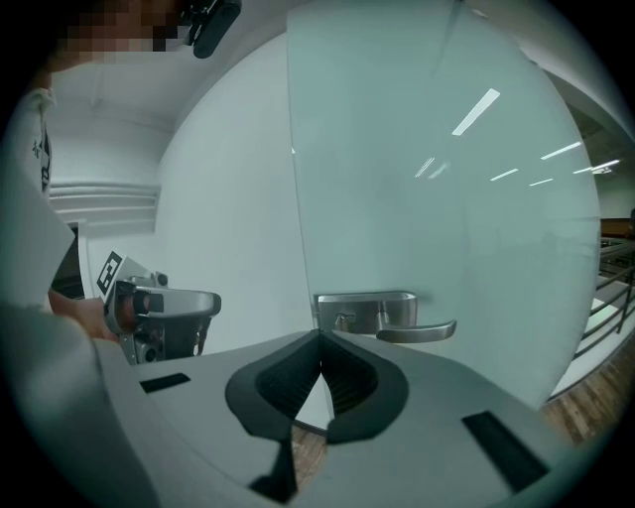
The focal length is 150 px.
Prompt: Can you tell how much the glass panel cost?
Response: No, I can't tell its price from the photo.

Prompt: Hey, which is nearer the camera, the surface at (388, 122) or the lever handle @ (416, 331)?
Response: the lever handle @ (416, 331)

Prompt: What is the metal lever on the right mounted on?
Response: It is mounted on the greenish glass panel.

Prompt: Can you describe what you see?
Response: I see a frosted, greenish glass door with a metal lever handle in front of my dark gripper fingers, another metal fitting to the left near a person's hand, and a wood-look floor and railings off to the right.

